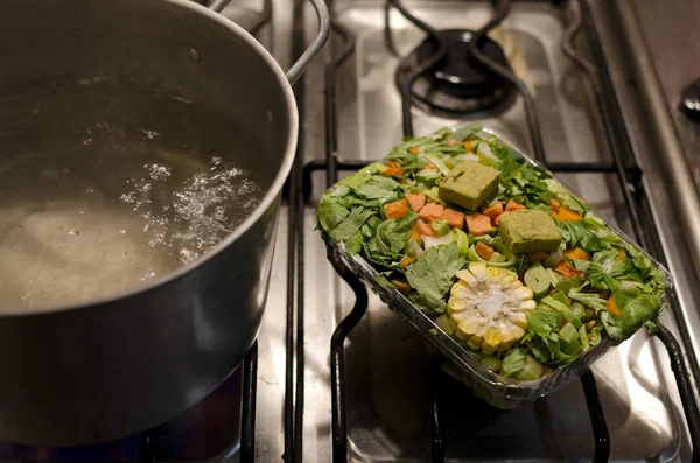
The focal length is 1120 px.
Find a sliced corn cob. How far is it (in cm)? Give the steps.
Position in the image: (489, 308)
Edge pixels: (473, 262), (504, 350)
Size in pixels = sqrt((504 - 473)^2 + (350 - 262)^2) = 93 px
Real size ≈ 4.7 cm
Distance from the camera = focal length * real size / size in pixels = 1120 * 4.7 / 93 = 56.6 cm
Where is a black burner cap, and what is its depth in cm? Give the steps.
Position in the image: (459, 77)
Edge pixels: (403, 63), (513, 91)
Size in pixels = sqrt((513 - 403)^2 + (91 - 63)^2) = 114 px
Real size ≈ 7.7 cm
Distance from the camera = focal length * real size / size in pixels = 1120 * 7.7 / 114 = 75.6 cm
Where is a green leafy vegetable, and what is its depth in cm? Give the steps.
Position in the image: (435, 273)
Edge pixels: (425, 301), (452, 243)
Size in pixels = sqrt((452 - 425)^2 + (301 - 243)^2) = 64 px
Real size ≈ 3.3 cm
Distance from the camera = focal length * real size / size in pixels = 1120 * 3.3 / 64 = 57.8 cm
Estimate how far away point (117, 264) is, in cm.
62.3
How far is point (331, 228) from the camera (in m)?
0.60
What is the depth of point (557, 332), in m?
0.56
